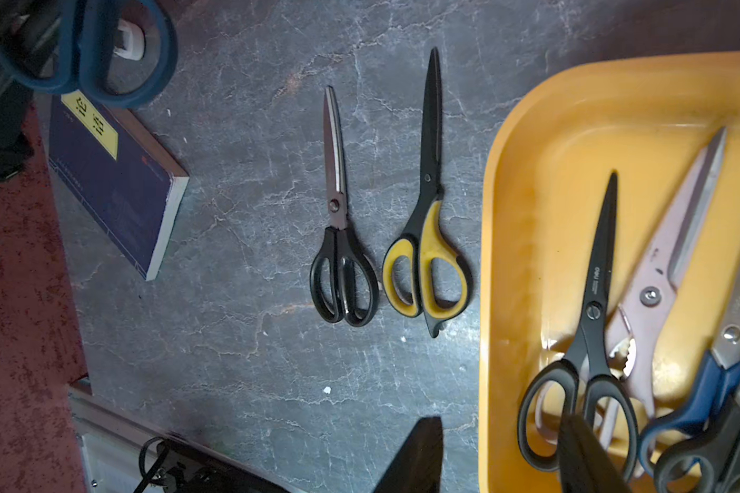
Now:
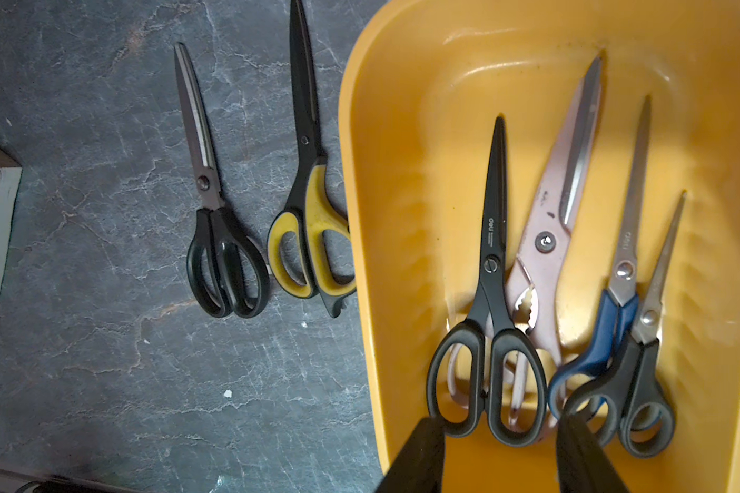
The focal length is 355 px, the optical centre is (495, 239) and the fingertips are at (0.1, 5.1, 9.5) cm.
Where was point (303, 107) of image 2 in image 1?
[429, 149]
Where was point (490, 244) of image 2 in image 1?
[594, 291]
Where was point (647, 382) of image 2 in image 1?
out of view
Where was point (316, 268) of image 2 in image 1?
[423, 291]
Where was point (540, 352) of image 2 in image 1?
[633, 402]
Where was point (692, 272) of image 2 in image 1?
out of view
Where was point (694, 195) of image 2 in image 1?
out of view
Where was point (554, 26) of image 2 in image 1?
[680, 96]
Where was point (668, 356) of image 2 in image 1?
out of view
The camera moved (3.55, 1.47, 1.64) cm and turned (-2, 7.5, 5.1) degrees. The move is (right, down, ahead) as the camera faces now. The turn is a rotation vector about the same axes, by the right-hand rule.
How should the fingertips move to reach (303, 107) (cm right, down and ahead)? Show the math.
Same point in image 1: (429, 149)
Lens distortion: small
Corrected for the turn = (429, 149) rotated by (2, -7.5, -5.1) degrees = (370, 141)
Disparity in x = 370 − 303 = 67 px
Pixels from centre = 370 − 495 = -125 px
Depth = (focal length × move right − pixels from centre × move ahead) / disparity = (355 × 3.55 − (-125) × 1.64) / 67 = (1260.25 − (-205)) / 67 = 1465.25 / 67 = 21.9 cm
Right of the camera ≈ -11.9 cm
Down from the camera ≈ -7.5 cm
Offset = (right, down, depth) − fingertips = (-11.9, -7.5, 21.9) − (0.1, 5.1, 9.5) = (-12.0, -12.6, 12.4) cm
Between the fingers? no
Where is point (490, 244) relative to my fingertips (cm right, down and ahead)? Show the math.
Same point in image 1: (594, 291)
Lens distortion: small
Corrected for the turn = (594, 291) rotated by (2, -7.5, -5.1) degrees = (549, 270)
Disparity in x = 549 − 490 = 59 px
Pixels from centre = 549 − 495 = 54 px
Depth = (focal length × move right − pixels from centre × move ahead) / disparity = (355 × 3.55 − 54 × 1.64) / 59 = (1260.25 − 88.56) / 59 = 1171.69 / 59 = 19.9 cm
Right of the camera = (x − centre x) × depth / focal length = (490 − 495) × 19.9 / 355 = -0.3 cm
Down from the camera = (y − centre y) × depth / focal length = (244 − 239) × 19.9 / 355 = 0.3 cm
Offset = (right, down, depth) − fingertips = (-0.3, 0.3, 19.9) − (0.1, 5.1, 9.5) = (-0.4, -4.8, 10.4) cm
Between the fingers? no
